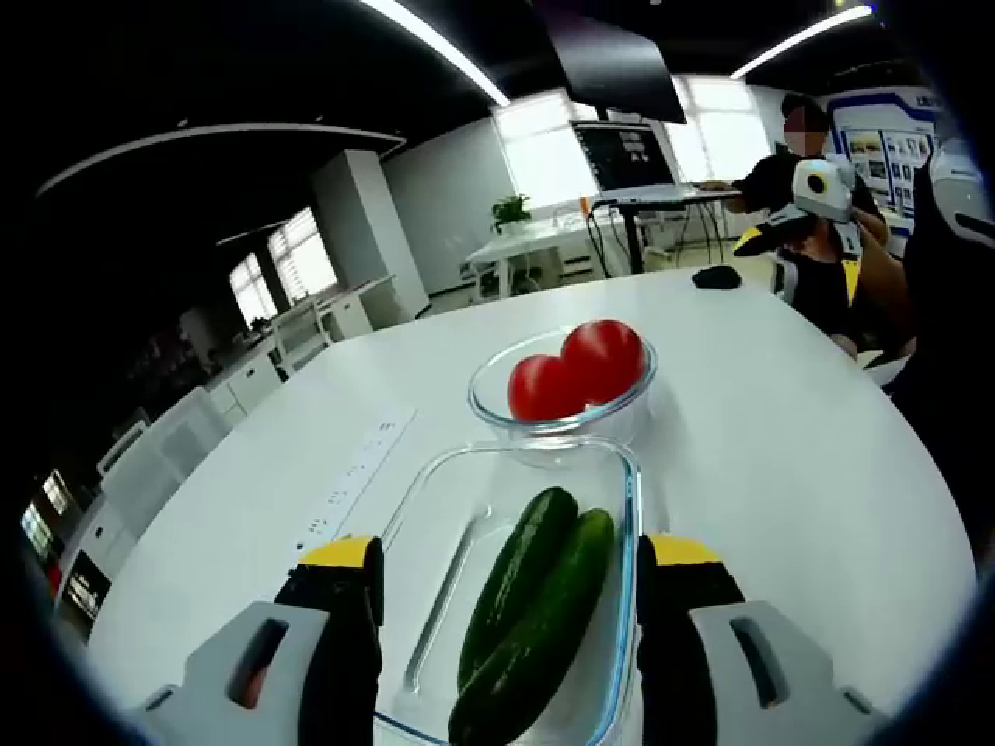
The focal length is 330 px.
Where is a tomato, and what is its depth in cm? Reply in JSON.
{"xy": [602, 350], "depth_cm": 22.4}
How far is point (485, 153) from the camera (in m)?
3.796
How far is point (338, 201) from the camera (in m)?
3.274
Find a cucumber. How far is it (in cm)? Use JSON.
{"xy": [530, 552], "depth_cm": 15.9}
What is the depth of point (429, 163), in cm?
399.4
